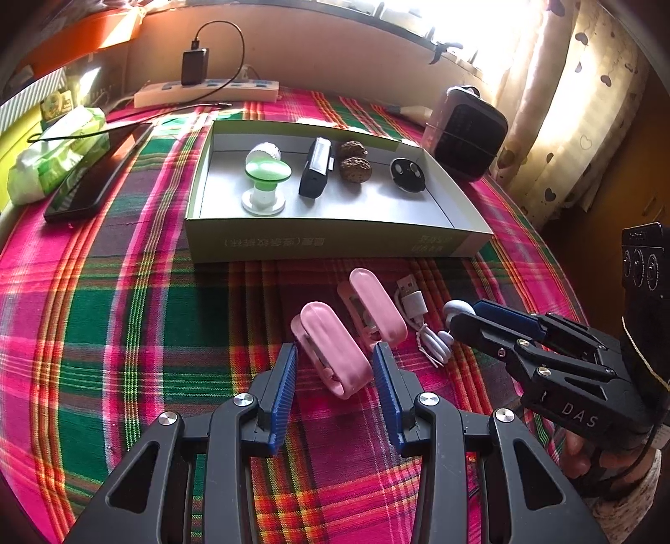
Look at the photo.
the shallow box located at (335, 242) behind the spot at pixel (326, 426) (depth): 4.5 cm.
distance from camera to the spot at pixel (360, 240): 16.2 cm.
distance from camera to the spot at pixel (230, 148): 21.3 cm.
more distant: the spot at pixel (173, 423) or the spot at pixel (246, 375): The spot at pixel (246, 375).
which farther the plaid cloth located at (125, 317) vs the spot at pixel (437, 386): The spot at pixel (437, 386).
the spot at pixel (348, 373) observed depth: 11.0 cm.
